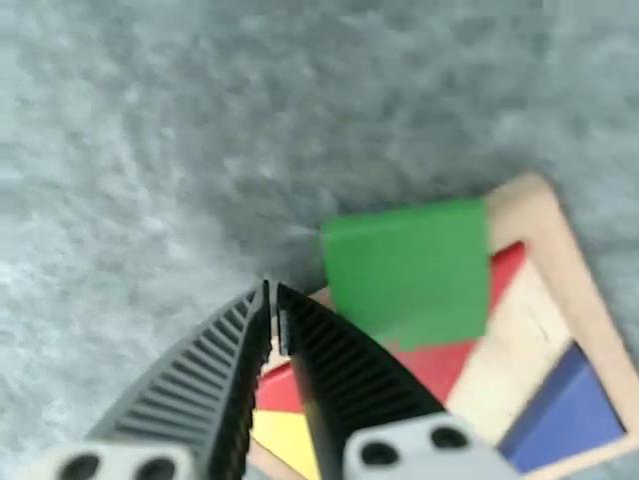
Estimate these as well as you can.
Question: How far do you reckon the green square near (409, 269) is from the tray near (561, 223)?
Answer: 3.9 cm

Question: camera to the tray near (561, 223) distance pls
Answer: 11.1 cm

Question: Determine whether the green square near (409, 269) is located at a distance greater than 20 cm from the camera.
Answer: no

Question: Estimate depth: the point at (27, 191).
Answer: 10.6 cm

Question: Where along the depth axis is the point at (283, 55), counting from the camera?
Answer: 8.7 cm

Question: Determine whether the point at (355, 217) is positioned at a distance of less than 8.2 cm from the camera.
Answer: no

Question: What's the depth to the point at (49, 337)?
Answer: 13.4 cm

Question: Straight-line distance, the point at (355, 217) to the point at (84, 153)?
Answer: 6.3 cm

